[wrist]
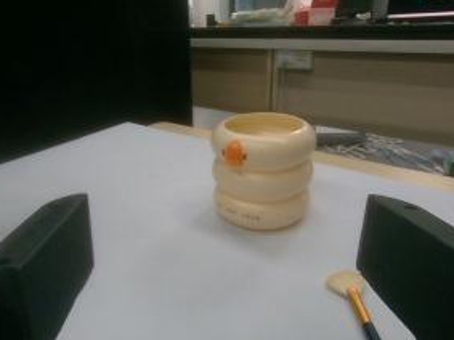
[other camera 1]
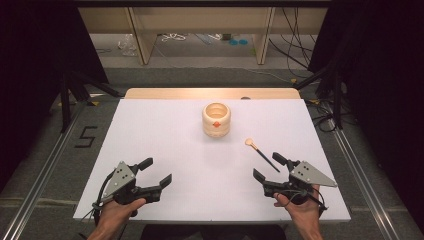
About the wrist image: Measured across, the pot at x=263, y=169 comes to 97 millimetres.
